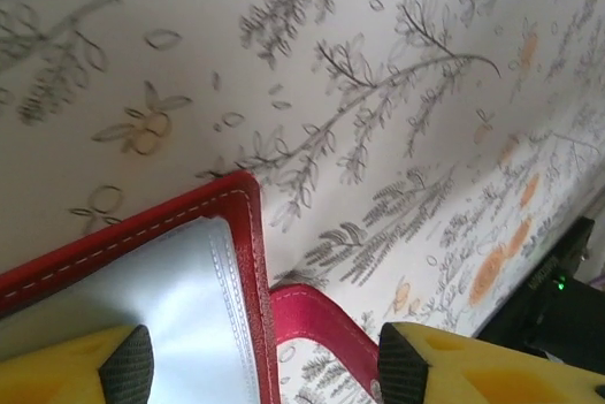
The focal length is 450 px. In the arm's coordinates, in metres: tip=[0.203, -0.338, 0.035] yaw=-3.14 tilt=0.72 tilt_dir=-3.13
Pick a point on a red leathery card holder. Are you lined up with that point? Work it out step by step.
Red leathery card holder: pixel (231, 198)
Spot straight below the gripper: (212, 300)
Gap right in the image ≈ 0.009 m
Gap up in the image ≈ 0.024 m
Image right, in the arm's axes = (cos(yaw), sin(yaw)) = (cos(-3.14), sin(-3.14)) = (-1.000, -0.002)
Image up, in the arm's axes = (-sin(yaw), cos(yaw)) = (0.002, -1.000)
Move = gap right · image right + gap up · image up = 0.009 · (-1.000, -0.002) + 0.024 · (0.002, -1.000) = (-0.009, -0.024) m
Goal = tip + move = (0.203, -0.338) + (-0.009, -0.024) = (0.194, -0.362) m
Length of the move = √((-0.009)² + (-0.024)²) = 0.026 m
Lined up (within 0.02 m)? 0.026 ≥ 0.02, so no
